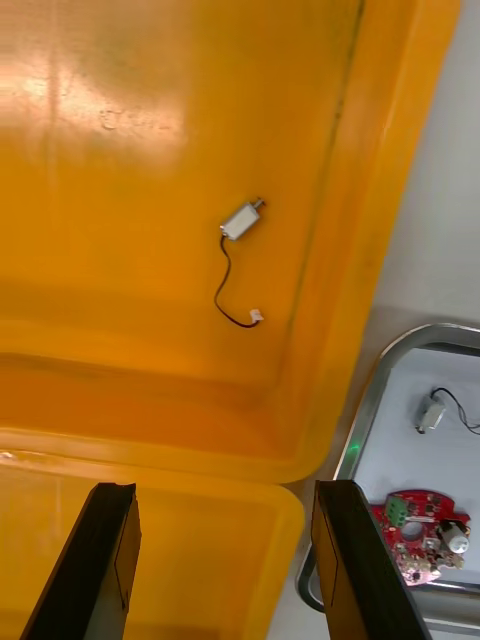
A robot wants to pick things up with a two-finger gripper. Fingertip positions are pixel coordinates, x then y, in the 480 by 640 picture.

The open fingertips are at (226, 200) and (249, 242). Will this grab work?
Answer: Yes

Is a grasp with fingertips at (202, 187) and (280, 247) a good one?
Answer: No

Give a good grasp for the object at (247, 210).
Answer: [[218, 205], [264, 227]]

